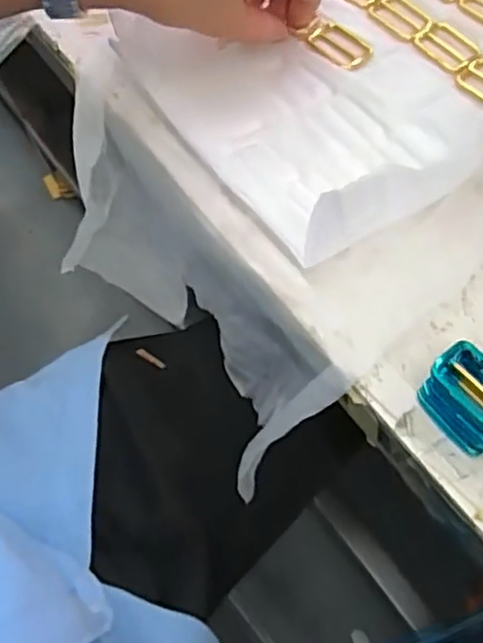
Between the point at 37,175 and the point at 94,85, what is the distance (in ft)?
3.29

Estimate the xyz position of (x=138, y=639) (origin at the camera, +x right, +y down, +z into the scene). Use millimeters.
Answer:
(-55, 171, 384)

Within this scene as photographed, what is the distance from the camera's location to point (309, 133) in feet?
1.40

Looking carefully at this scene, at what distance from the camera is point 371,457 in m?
0.83

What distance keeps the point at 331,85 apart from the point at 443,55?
8.4 centimetres

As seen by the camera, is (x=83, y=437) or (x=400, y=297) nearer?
(x=400, y=297)

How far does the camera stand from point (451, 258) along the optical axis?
0.38 meters

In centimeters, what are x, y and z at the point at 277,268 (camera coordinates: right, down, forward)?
(2.1, -3.1, 39.0)

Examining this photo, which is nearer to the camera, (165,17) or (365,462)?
(165,17)

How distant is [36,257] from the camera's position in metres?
1.40

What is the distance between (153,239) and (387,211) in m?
0.19

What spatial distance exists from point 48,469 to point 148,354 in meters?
0.12

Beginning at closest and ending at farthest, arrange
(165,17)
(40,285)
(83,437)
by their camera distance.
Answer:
(165,17) → (83,437) → (40,285)

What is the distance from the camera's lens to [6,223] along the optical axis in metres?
1.41

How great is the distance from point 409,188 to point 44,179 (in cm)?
118.7

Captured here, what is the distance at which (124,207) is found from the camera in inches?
20.95

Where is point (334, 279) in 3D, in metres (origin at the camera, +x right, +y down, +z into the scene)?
(0.053, -0.024, 0.379)

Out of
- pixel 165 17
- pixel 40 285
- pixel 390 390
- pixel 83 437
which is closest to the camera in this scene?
pixel 390 390

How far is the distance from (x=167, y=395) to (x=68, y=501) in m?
0.11

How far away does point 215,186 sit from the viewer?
0.42m

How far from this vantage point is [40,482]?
0.42 metres

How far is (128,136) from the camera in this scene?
0.46 metres

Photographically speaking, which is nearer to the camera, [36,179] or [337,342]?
[337,342]
